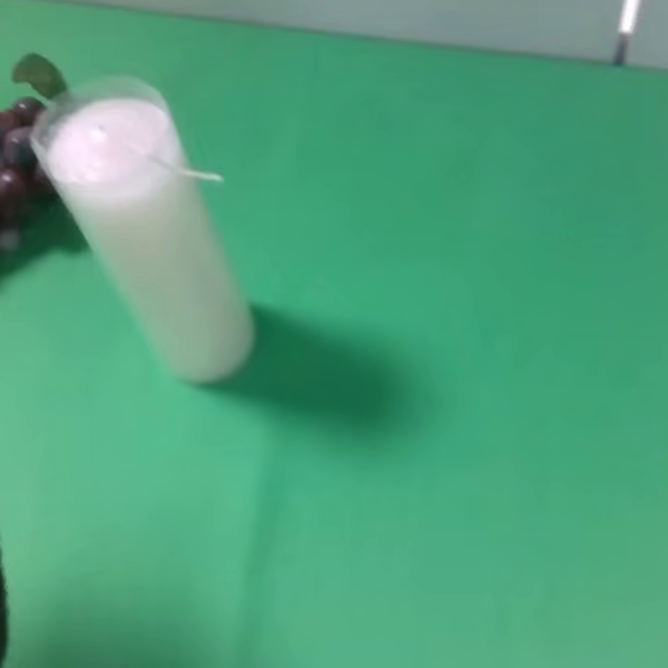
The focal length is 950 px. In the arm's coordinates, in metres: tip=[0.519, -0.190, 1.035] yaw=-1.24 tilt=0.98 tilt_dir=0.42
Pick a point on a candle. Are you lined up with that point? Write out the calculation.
Candle: at (152, 236)
Going straight down, the gripper lands: below the picture
Gap right in the picture ≈ -0.086 m
Gap up in the picture ≈ 0.172 m
Picture right, in the arm's axes = (cos(yaw), sin(yaw)) = (cos(-1.24), sin(-1.24)) = (0.325, -0.946)
Picture up, in the arm's axes = (-sin(yaw), cos(yaw)) = (0.946, 0.325)
Move = gap right × picture right + gap up × picture up = -0.086 × (0.325, -0.946) + 0.172 × (0.946, 0.325) = (0.135, 0.137) m
Target = tip + move = (0.519, -0.190) + (0.135, 0.137) = (0.654, -0.053) m
Distance to move = √(0.135² + 0.137²) = 0.192 m
Lined up (within 0.02 m)? 0.192 ≥ 0.02, so no
